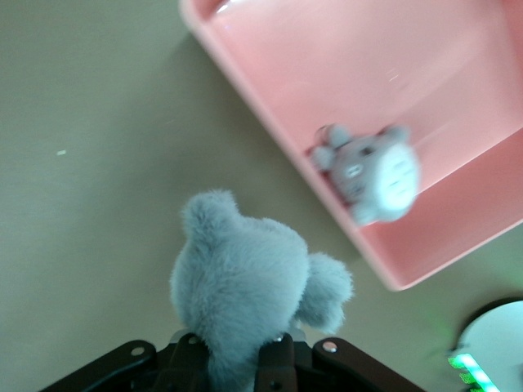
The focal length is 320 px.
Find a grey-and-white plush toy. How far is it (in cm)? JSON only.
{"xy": [248, 281], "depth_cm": 12.6}
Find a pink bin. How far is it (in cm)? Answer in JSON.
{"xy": [433, 65], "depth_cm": 31.5}
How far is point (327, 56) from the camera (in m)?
0.301
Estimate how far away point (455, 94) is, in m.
0.332
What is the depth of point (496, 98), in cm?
33.9
